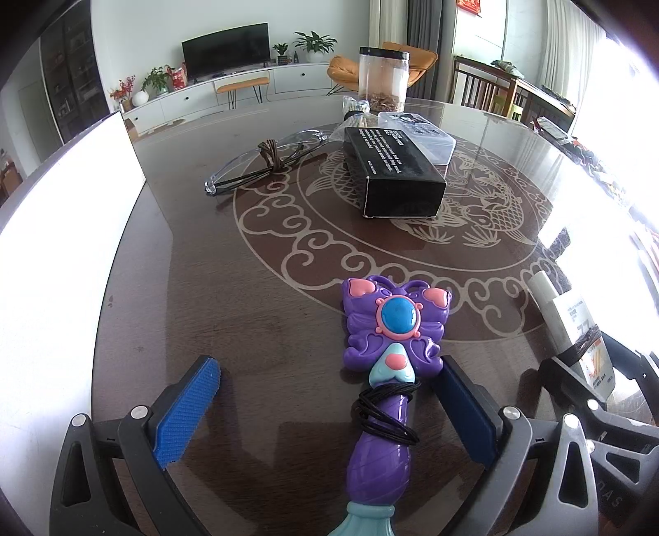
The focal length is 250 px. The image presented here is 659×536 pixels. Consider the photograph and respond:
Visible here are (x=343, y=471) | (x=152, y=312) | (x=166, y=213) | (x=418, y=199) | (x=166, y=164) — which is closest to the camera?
(x=343, y=471)

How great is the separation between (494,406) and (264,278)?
13.0cm

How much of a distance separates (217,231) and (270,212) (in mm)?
41

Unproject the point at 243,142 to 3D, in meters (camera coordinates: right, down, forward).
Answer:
(-0.098, -0.176, 0.266)

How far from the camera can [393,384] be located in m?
0.091

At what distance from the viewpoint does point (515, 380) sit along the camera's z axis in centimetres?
10.3

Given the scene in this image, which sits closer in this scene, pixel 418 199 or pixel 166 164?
pixel 418 199

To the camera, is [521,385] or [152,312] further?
[152,312]

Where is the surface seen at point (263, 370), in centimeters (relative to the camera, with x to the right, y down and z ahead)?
(-2.9, 4.0, 11.4)

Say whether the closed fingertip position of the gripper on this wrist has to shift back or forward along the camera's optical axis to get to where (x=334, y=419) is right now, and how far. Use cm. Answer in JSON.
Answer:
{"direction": "back", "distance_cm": 3.0}

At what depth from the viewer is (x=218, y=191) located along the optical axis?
19.8cm

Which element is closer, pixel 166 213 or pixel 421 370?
pixel 421 370

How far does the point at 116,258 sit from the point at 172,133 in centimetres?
32.0

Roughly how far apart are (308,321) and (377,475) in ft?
0.266

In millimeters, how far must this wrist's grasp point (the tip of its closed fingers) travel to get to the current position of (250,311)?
45

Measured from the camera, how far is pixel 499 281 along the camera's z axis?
0.461 ft

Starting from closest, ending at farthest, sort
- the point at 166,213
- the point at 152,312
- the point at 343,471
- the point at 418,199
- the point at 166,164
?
the point at 343,471, the point at 152,312, the point at 418,199, the point at 166,213, the point at 166,164

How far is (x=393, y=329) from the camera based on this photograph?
104mm

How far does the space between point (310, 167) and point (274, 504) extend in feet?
0.806

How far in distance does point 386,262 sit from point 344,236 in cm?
3.3

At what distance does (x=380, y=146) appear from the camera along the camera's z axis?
0.172m

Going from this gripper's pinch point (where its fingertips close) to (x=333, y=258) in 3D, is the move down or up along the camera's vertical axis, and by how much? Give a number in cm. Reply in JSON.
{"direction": "up", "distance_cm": 5.2}

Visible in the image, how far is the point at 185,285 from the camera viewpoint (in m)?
0.144

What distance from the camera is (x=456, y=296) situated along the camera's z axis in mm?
135

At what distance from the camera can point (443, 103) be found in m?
0.431

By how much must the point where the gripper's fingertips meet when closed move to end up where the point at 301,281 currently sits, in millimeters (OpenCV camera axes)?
(-12, -38, 13)

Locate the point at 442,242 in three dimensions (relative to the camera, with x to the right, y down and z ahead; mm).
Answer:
(81, -31, 160)
